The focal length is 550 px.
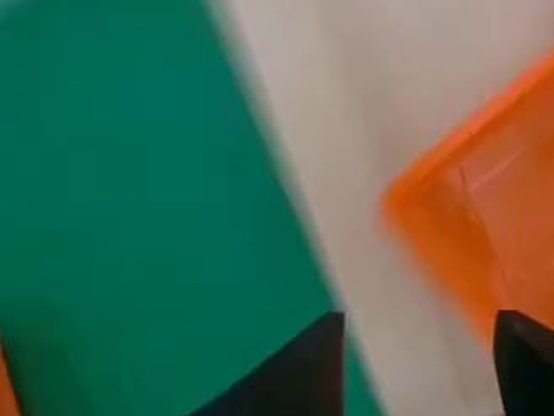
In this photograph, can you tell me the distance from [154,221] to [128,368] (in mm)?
97

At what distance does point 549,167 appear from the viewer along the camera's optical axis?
19.2 centimetres

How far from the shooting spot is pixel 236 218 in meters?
0.357

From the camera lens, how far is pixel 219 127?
1.160 feet

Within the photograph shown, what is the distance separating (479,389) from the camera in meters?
0.203

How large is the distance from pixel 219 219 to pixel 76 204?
87 mm

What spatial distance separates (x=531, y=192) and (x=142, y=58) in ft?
0.824

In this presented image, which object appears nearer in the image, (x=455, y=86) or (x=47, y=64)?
(x=455, y=86)

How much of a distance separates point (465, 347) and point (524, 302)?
0.029m

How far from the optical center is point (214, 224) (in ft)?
1.174

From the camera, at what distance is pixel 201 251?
35.9 centimetres

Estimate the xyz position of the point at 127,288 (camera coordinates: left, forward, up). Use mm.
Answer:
(93, 364, -52)

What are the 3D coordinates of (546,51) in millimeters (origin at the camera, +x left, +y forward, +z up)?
(-99, 191, 58)

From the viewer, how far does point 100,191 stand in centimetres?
36.0

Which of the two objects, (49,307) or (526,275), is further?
(49,307)

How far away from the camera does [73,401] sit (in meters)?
0.370

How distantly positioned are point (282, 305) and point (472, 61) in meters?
0.213

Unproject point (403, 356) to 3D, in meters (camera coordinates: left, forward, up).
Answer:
(-0.049, 0.204, -0.057)

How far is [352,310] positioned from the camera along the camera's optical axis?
204mm

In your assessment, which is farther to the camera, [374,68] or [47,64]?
[47,64]

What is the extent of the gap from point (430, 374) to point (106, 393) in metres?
0.242
